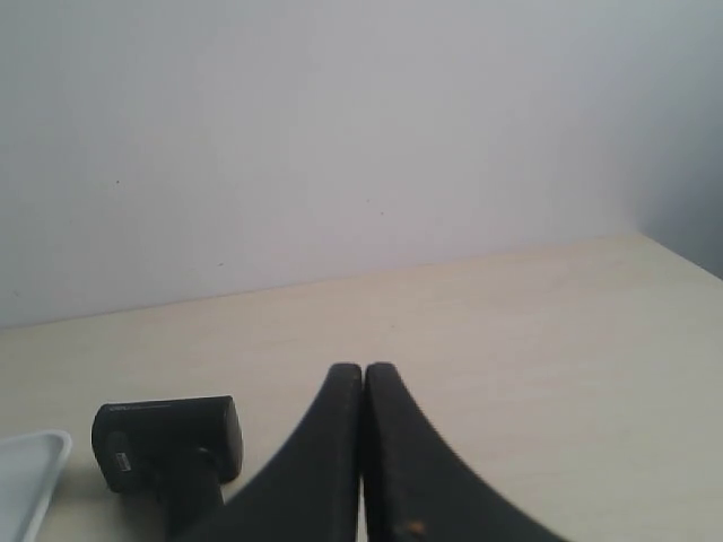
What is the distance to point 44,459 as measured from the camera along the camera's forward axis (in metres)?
0.485

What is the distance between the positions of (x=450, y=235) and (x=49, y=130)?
51.7 cm

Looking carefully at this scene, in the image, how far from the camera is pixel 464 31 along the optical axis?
0.650 meters

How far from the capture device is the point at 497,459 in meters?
0.419

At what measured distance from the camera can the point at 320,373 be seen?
22.01 inches

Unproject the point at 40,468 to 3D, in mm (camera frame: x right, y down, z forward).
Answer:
(-269, 184, 473)

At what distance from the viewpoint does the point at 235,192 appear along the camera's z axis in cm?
71.7

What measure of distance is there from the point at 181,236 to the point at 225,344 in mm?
179

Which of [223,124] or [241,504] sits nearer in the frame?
[241,504]

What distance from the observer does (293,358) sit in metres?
0.594

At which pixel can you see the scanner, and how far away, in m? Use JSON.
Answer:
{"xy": [170, 445], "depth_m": 0.390}

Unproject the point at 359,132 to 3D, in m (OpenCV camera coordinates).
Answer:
(0.000, -0.146, 0.695)

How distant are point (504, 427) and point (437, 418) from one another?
55 millimetres

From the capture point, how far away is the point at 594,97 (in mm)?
693

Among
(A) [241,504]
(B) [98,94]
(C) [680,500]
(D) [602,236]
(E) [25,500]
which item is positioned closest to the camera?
(A) [241,504]

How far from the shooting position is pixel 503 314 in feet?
2.035

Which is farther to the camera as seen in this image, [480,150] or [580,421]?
[480,150]

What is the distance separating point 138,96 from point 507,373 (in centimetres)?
51.5

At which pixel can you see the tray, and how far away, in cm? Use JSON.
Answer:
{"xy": [28, 469], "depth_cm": 47.6}
